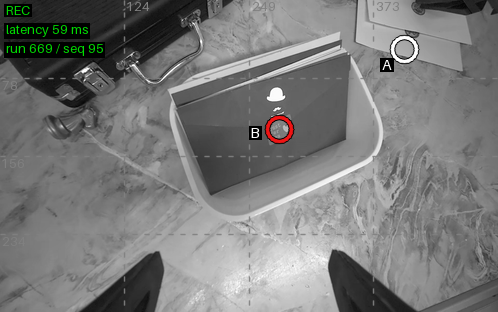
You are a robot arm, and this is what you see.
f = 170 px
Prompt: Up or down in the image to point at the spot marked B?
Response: up

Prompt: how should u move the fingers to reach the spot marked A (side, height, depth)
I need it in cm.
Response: 29.6 to the right; 11.7 up; 31.7 forward

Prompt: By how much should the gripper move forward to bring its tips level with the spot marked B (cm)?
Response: 15.6

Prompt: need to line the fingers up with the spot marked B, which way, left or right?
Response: right

